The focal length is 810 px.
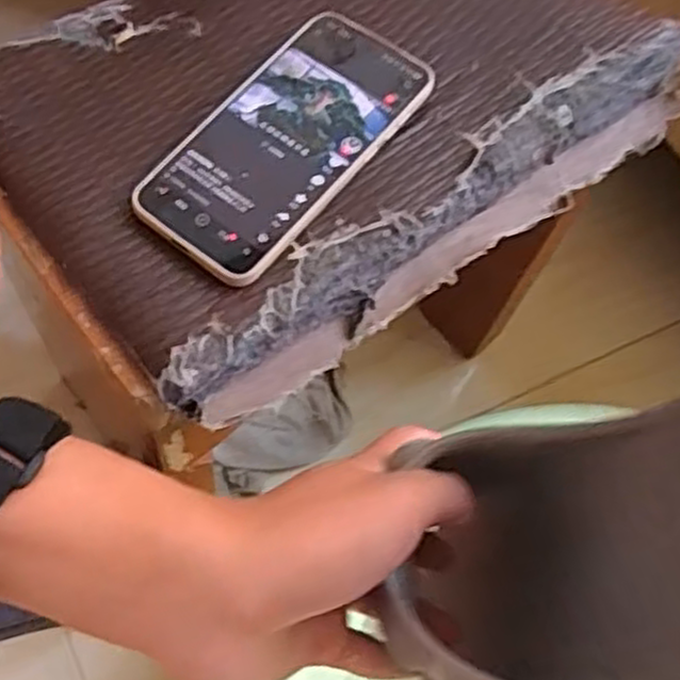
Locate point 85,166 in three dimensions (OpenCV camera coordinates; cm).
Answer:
(-13.9, -9.5, 42.0)

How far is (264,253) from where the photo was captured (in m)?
0.394

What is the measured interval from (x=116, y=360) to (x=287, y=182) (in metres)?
0.125

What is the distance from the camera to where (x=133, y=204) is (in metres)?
0.402

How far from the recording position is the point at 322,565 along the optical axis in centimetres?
25.8

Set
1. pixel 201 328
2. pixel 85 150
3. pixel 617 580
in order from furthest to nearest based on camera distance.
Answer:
1. pixel 85 150
2. pixel 201 328
3. pixel 617 580

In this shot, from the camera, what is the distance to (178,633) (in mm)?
249

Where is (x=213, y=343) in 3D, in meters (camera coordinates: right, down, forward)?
(-0.062, 0.002, 0.381)

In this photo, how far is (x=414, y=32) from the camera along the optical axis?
47.4 centimetres

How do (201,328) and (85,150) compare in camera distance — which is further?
(85,150)

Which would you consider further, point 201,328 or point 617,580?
point 201,328

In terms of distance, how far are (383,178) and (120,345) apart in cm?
16.1

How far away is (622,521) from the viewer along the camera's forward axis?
287 millimetres

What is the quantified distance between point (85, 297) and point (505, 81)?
25.6 centimetres

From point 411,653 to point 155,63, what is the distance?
34.2 centimetres

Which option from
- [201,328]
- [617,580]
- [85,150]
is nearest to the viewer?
[617,580]

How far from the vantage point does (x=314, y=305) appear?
40.4 centimetres

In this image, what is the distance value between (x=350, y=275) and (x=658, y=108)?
22.2 cm

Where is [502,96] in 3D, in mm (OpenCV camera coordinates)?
(83, -131, 459)

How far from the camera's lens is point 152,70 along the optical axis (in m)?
0.451

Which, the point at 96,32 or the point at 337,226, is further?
the point at 96,32

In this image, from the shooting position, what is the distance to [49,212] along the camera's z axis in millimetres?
405

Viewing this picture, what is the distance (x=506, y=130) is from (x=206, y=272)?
0.181 metres
